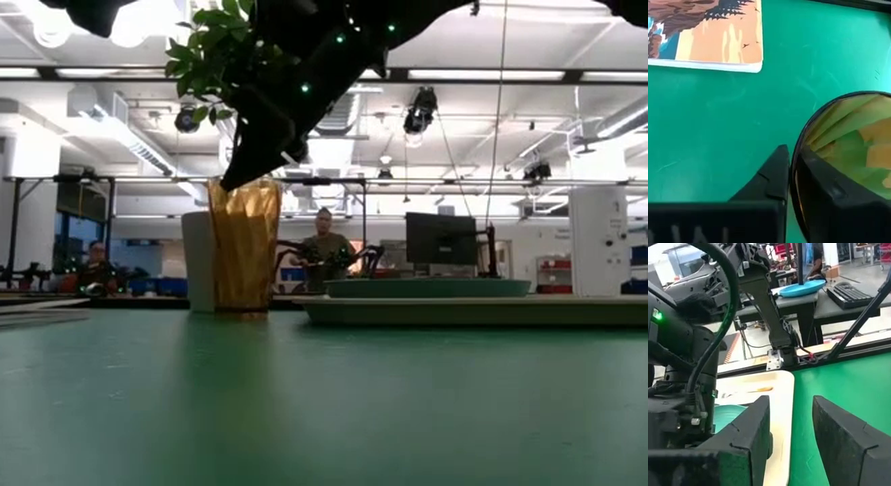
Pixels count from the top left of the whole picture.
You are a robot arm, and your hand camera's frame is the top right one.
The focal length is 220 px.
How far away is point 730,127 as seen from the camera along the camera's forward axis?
0.290m

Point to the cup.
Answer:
(886, 155)

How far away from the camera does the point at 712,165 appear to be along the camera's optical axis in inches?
10.43

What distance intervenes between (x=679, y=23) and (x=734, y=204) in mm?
371

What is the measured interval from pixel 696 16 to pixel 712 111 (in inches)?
6.75

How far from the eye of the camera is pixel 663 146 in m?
0.266

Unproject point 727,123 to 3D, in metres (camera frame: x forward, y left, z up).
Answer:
(0.291, 0.055, -0.003)

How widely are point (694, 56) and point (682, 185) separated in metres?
0.181

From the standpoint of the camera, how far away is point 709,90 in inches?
12.16

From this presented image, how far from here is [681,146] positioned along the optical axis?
269 millimetres

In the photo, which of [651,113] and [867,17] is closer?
[651,113]

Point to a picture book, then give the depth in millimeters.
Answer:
(670, 33), 330 millimeters

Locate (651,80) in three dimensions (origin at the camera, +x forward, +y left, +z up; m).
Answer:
(0.301, 0.160, 0.056)

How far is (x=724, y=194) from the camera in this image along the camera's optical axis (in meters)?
0.252

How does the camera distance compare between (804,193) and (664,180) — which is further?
(664,180)

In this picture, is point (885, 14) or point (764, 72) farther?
point (885, 14)

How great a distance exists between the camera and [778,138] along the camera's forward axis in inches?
11.59

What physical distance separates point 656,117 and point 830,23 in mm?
346

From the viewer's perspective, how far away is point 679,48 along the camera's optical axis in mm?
322
